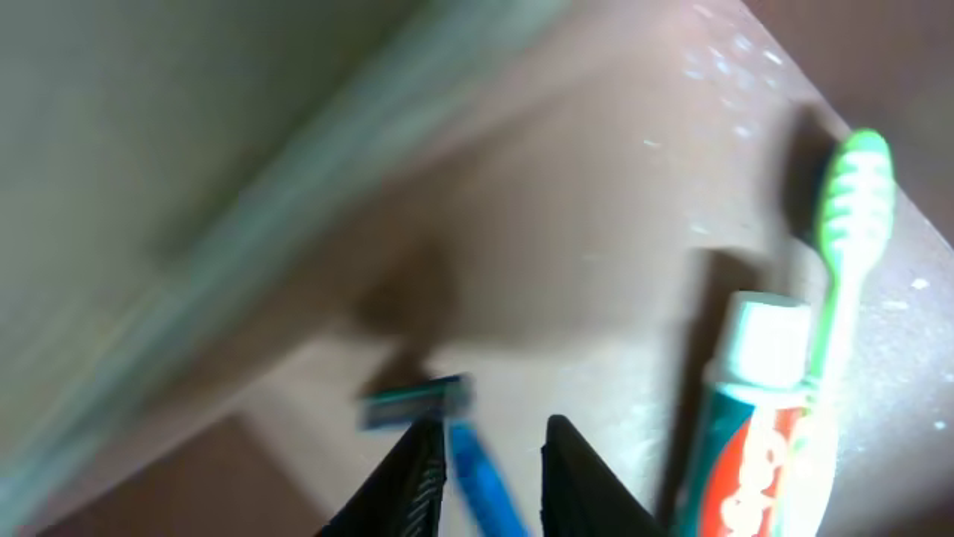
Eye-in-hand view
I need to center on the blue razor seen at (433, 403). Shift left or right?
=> left
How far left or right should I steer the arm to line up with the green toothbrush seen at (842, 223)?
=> right 87 mm
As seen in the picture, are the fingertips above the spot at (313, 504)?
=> yes
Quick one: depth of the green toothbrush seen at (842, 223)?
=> 114 mm
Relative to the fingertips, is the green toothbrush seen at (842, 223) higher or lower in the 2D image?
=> higher
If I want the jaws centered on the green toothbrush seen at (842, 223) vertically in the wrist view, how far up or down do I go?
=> up 32 mm
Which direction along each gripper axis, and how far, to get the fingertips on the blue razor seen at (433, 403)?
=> left 13 mm, then down 25 mm, then forward 39 mm
